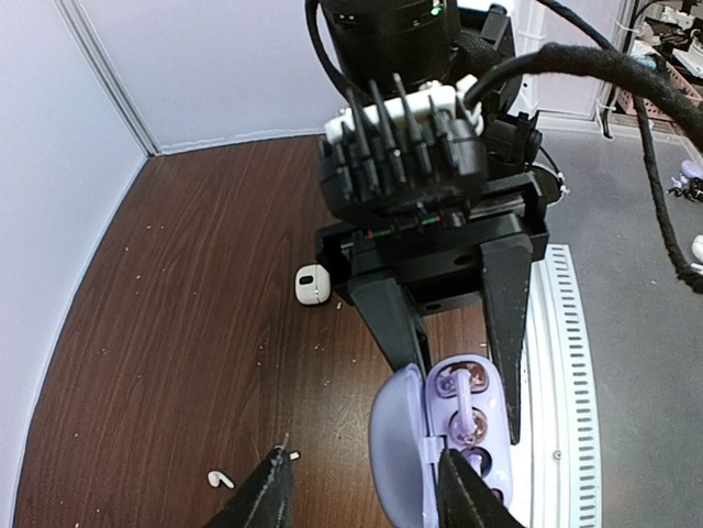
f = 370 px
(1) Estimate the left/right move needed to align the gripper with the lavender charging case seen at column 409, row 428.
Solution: 0.013 metres right
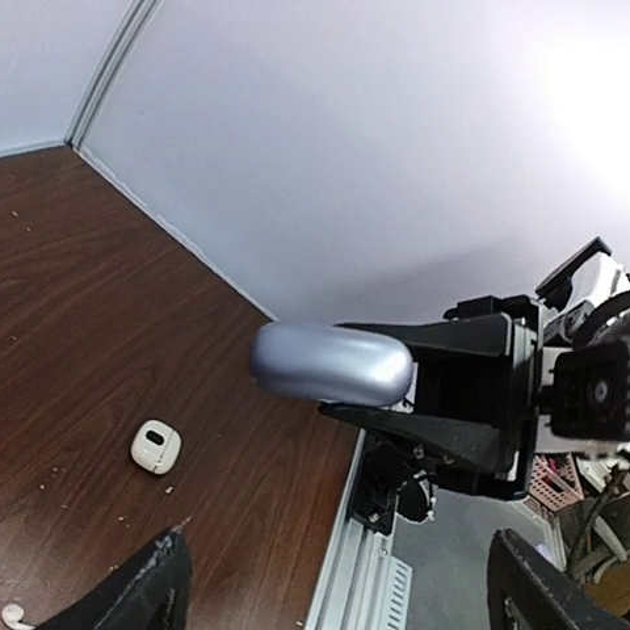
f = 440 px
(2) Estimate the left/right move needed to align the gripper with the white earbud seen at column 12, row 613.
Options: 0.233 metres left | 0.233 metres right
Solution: 0.233 metres left
